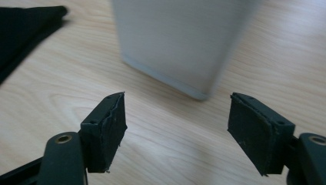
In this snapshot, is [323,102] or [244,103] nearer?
[244,103]

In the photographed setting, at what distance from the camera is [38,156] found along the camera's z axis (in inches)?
4.77

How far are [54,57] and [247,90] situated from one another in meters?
0.201

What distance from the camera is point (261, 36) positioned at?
0.674 ft

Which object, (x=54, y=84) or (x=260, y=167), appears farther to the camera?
(x=54, y=84)

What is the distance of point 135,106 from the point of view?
14.6cm

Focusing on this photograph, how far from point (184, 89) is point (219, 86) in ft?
0.116

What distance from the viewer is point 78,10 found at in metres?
0.227

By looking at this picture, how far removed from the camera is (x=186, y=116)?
0.466ft

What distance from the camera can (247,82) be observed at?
165mm

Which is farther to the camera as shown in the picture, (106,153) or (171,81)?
(171,81)

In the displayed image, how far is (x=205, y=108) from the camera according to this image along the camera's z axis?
0.147m

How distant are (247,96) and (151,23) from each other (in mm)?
82

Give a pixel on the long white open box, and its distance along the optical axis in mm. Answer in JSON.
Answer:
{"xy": [180, 42], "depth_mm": 122}

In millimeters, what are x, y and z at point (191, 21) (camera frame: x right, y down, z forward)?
(19, -45, 106)

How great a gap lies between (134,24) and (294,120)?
0.516 ft

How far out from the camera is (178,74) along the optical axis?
0.478 ft

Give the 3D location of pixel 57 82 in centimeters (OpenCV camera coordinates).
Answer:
(-10.1, -0.9, 15.9)
